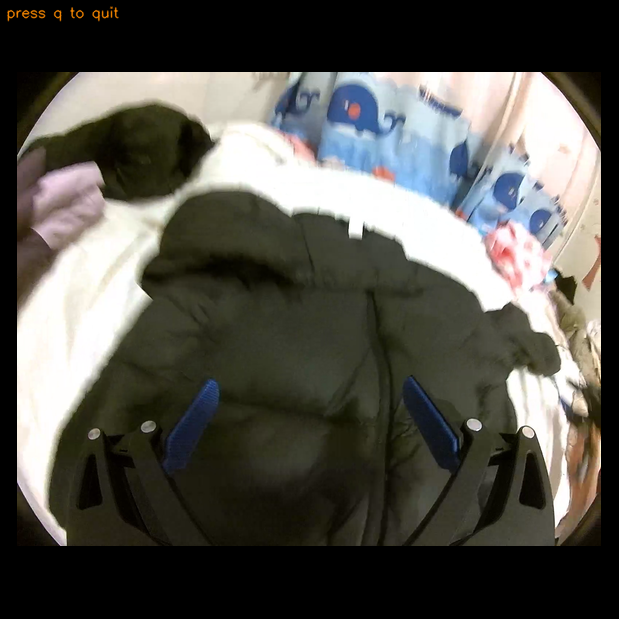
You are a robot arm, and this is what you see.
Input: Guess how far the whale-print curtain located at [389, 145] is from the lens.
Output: Around 67 centimetres.
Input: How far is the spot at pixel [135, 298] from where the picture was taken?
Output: That's 20 centimetres.
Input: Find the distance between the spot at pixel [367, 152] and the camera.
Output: Around 70 centimetres.
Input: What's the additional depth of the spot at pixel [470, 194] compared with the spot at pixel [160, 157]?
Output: The gap is 38 centimetres.
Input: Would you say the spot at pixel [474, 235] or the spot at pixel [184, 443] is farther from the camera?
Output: The spot at pixel [474, 235].
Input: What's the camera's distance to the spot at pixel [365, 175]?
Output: Roughly 67 centimetres.
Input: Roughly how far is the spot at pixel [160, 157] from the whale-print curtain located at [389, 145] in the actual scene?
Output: ~82 centimetres
